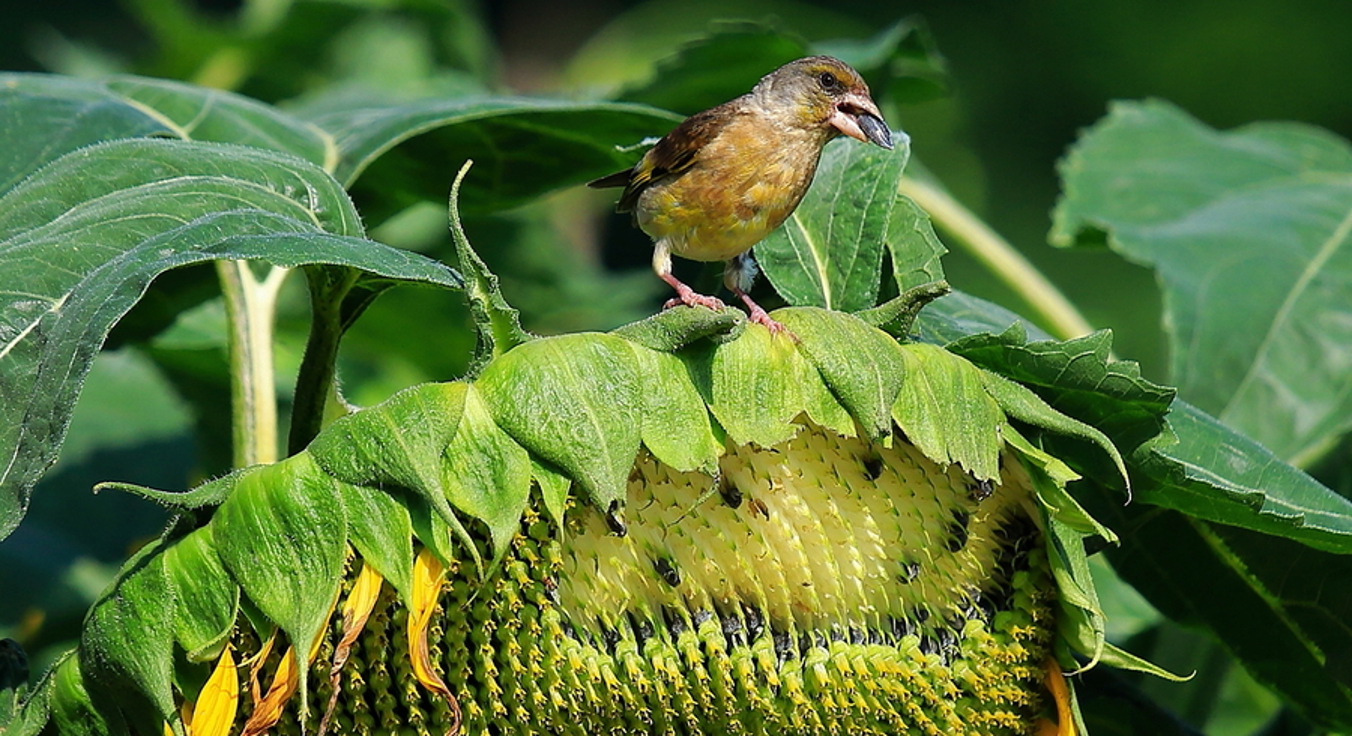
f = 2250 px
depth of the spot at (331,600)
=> 589mm
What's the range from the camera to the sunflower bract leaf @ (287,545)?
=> 588mm
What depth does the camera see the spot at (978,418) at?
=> 624mm
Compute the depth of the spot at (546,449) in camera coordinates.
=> 596mm
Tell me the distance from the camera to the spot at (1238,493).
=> 636mm
